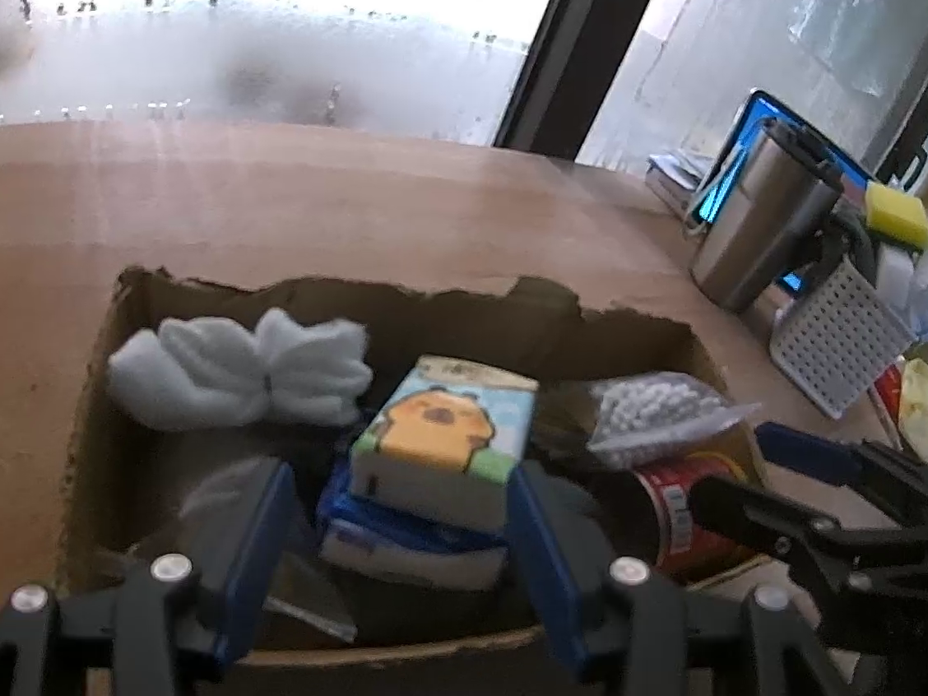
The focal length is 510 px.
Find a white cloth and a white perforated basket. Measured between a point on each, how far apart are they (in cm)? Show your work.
White cloth: pixel (185, 374), depth ≈ 14.6 cm
White perforated basket: pixel (830, 322), depth ≈ 29.3 cm
Gap across the image ≈ 41.3 cm
Depth gap = 29.3 − 14.6 = 14.7 cm
Straight-line distance = √(gap across the image² + depth gap²) = √(41.3² + 14.7²) = 43.8 cm
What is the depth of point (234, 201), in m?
0.307
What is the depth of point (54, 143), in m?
0.306
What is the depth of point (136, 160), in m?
0.311
